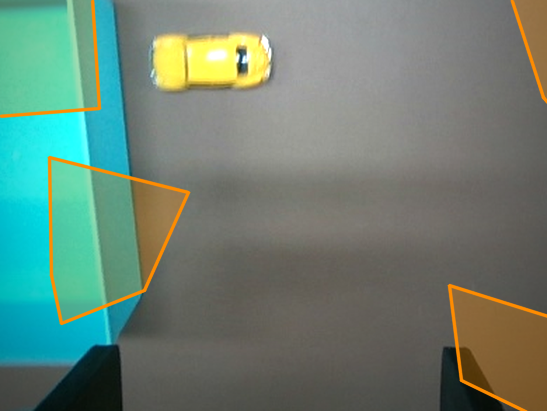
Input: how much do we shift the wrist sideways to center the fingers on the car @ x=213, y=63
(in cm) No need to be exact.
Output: left 8 centimeters
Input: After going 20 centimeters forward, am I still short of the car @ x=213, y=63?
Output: yes
